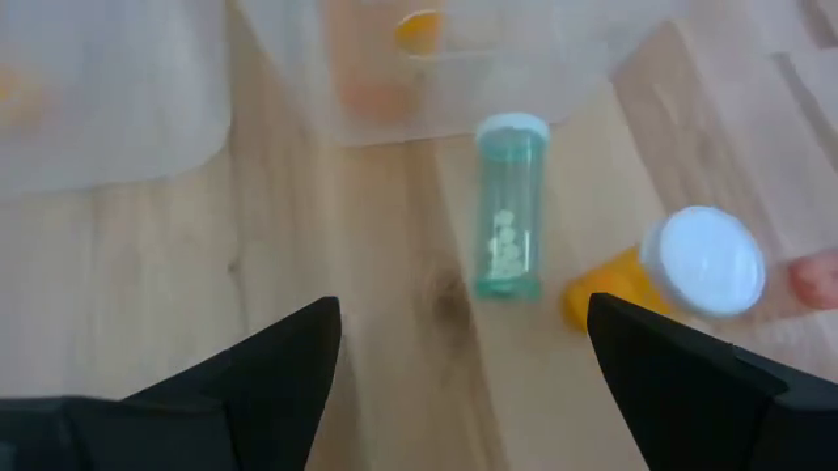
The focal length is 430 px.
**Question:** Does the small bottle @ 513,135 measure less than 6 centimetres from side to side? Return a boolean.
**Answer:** True

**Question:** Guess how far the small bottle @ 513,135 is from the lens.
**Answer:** 16.1 centimetres.

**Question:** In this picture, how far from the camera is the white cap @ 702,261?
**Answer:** 9.7 centimetres.

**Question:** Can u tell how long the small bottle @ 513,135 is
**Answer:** 7.0 centimetres.

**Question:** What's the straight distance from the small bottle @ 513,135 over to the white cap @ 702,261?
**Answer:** 8.4 centimetres.

